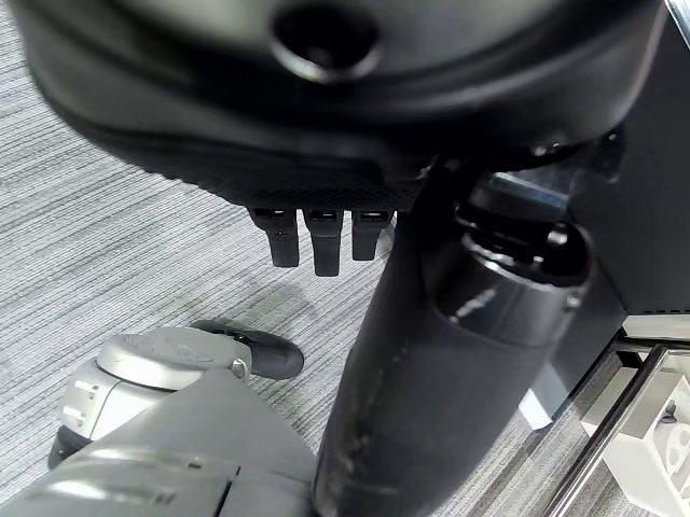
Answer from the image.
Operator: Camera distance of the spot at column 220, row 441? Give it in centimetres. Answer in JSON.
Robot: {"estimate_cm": 18}
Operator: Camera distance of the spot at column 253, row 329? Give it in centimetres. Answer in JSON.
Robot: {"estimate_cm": 57}
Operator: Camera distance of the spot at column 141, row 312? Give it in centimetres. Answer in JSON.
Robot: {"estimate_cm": 52}
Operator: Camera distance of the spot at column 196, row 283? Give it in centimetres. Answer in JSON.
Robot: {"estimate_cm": 55}
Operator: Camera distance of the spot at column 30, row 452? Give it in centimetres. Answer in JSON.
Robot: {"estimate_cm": 46}
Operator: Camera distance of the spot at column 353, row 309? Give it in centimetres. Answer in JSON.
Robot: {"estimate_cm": 64}
